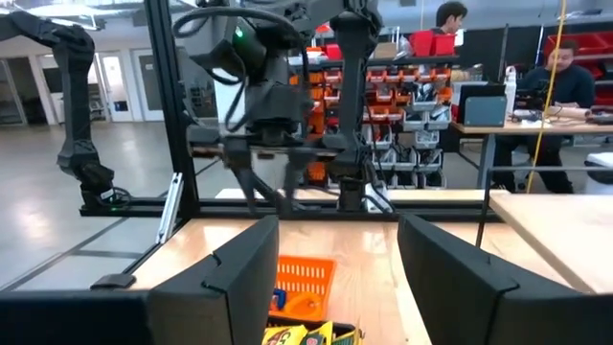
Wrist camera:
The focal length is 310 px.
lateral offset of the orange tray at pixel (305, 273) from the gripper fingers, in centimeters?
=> 1.6 centimetres left
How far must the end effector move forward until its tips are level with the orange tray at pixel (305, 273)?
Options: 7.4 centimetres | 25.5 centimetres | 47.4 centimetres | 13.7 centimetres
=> 25.5 centimetres
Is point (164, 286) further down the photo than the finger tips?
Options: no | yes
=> yes
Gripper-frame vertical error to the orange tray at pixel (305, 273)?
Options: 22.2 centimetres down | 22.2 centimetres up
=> 22.2 centimetres down
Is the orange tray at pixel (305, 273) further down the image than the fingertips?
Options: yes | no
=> yes
